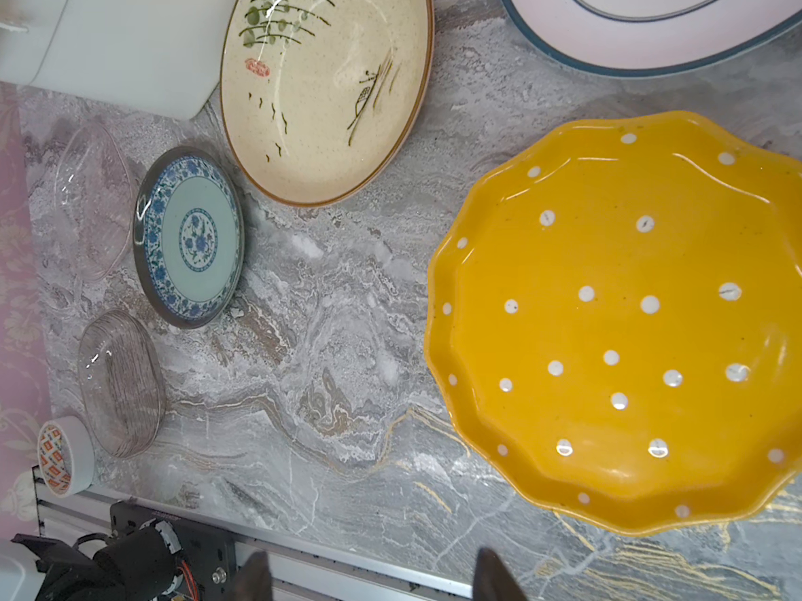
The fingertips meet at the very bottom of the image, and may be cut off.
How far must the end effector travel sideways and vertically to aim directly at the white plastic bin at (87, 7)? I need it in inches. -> left: 6.7, up: 4.7
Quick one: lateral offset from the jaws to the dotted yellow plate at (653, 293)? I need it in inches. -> right: 5.7
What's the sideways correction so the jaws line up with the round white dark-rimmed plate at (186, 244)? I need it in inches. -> left: 6.6
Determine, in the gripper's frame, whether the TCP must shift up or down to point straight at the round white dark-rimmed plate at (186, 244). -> down
